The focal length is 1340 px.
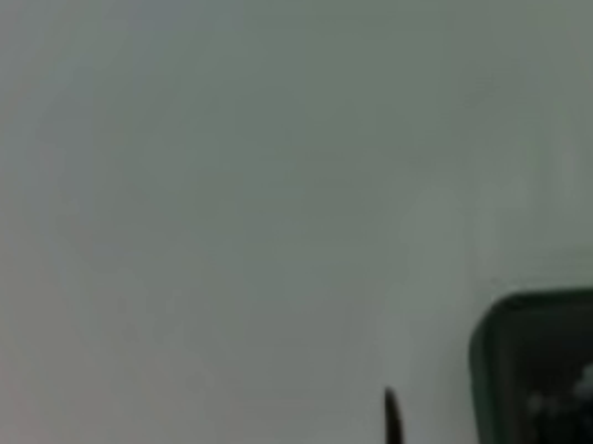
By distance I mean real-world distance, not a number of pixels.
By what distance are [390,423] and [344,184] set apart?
1.84 inches

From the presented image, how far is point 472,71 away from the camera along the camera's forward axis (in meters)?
0.271

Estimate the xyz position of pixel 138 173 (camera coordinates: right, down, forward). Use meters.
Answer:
(-0.030, -0.009, 0.260)

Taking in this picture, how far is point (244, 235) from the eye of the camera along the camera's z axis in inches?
10.12

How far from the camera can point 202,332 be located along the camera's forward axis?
25.1 cm

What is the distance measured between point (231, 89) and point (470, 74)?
1.93 inches

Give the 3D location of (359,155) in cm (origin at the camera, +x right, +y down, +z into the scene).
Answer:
(1.2, -1.3, 26.4)

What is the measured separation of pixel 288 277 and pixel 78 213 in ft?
0.136

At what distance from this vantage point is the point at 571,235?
26.1cm

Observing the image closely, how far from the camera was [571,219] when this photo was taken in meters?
0.262

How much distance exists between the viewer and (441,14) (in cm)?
27.5

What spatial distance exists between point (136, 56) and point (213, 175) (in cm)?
2.9

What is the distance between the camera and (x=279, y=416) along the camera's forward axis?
0.247 m

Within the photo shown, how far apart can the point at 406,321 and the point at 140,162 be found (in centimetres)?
5.9

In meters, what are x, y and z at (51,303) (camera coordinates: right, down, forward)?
(-0.045, 0.015, 0.252)

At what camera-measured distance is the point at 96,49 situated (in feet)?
0.876

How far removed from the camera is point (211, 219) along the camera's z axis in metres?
0.258
